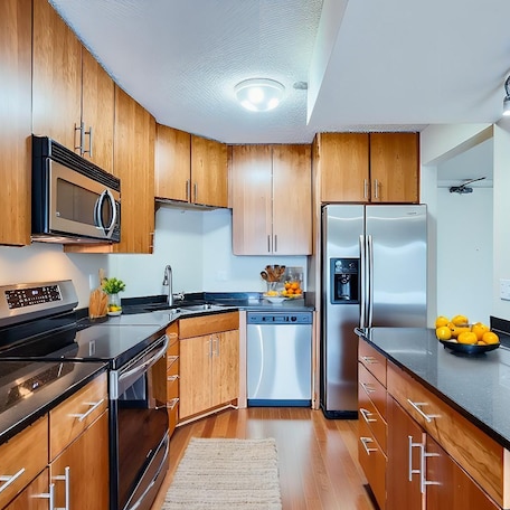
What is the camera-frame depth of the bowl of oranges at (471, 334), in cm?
167.4
